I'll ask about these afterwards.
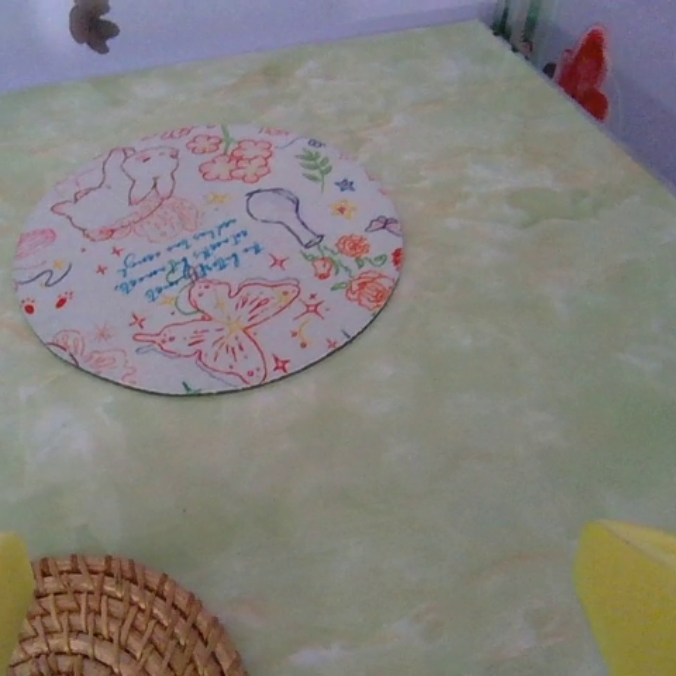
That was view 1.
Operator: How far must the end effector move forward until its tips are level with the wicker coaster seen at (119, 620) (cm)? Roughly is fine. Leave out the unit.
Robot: 3
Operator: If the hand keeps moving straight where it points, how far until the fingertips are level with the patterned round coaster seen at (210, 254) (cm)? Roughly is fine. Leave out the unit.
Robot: 17
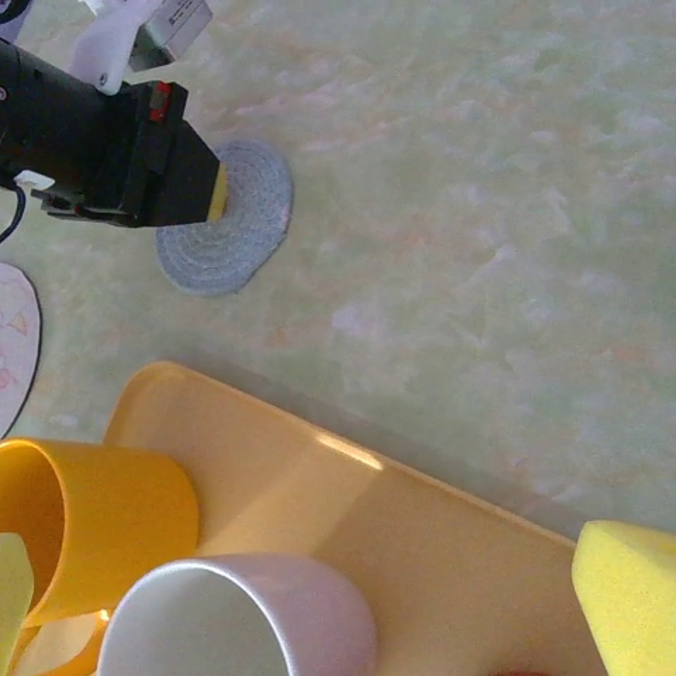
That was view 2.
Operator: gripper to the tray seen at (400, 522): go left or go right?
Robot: right
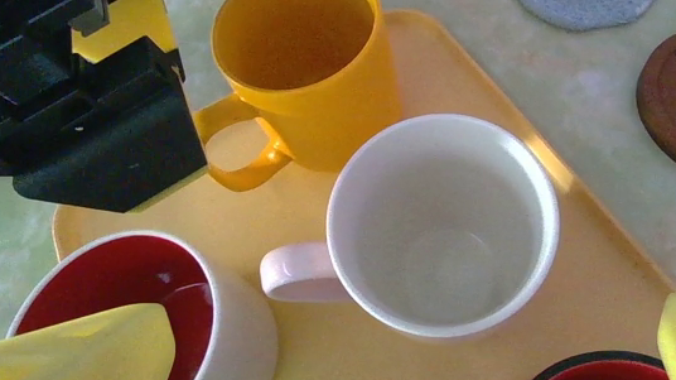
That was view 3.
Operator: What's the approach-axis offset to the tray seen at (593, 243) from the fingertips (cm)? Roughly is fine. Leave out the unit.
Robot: 14
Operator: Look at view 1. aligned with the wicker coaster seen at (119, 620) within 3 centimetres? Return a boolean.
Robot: false
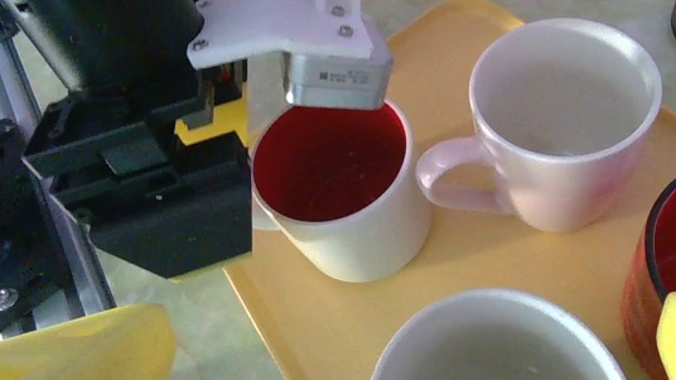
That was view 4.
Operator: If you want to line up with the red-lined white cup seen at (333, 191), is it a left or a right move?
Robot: left
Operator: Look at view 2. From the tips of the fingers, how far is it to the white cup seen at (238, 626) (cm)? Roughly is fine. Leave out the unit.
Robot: 18
